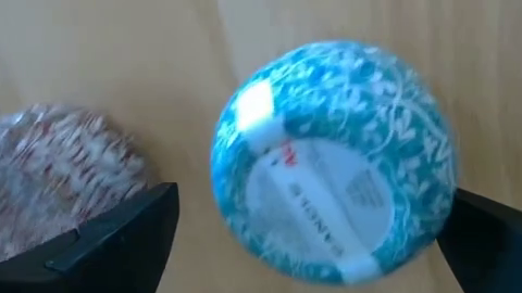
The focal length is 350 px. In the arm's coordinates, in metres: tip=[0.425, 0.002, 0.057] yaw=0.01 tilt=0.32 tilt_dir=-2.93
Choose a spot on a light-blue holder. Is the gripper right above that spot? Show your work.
Light-blue holder: pixel (335, 161)
Where the gripper would land: (310, 192)
Error right in the picture ≈ 0.010 m
Error up in the picture ≈ 0.027 m
Picture right, in the arm's axes = (cos(yaw), sin(yaw)) = (cos(0.01), sin(0.01)) = (1.000, 0.010)
Picture up, in the arm's axes = (-sin(yaw), cos(yaw)) = (-0.010, 1.000)
Move = error right · picture right + error up · picture up = 0.010 · (1.000, 0.010) + 0.027 · (-0.010, 1.000) = (0.010, 0.027) m
Target = tip + move = (0.425, 0.002) + (0.010, 0.027) = (0.435, 0.029) m
Distance to move = √(0.010² + 0.027²) = 0.029 m
Lined up (within 0.02 m)? 0.029 ≥ 0.02, so no
